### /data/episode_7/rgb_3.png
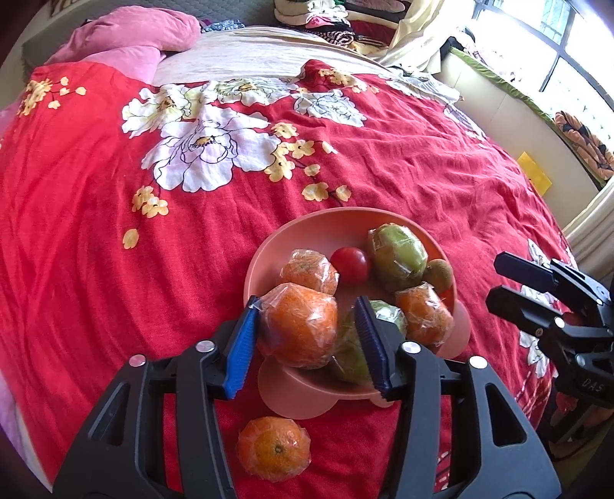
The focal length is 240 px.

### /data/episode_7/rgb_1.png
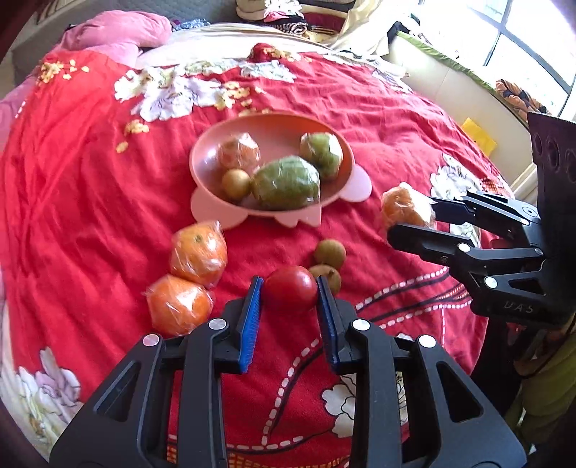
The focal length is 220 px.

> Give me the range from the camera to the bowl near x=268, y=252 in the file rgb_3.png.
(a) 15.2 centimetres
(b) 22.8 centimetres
a
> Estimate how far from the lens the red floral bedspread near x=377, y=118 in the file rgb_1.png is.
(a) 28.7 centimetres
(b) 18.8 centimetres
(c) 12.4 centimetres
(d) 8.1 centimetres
a
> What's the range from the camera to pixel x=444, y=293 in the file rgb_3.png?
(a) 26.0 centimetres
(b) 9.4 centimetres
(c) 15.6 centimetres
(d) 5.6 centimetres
c
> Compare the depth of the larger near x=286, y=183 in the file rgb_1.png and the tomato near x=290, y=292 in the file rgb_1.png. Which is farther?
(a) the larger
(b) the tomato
a
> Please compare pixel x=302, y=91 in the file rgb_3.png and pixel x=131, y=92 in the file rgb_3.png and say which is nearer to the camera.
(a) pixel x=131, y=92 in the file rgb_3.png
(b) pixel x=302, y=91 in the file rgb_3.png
a
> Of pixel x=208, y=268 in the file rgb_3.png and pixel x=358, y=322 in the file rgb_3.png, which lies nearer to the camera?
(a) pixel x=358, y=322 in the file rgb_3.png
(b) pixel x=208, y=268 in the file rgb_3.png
a
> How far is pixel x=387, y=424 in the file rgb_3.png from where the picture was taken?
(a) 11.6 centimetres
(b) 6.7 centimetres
a
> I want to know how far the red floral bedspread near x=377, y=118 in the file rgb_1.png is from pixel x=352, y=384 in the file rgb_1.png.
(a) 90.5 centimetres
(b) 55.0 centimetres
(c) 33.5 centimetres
c
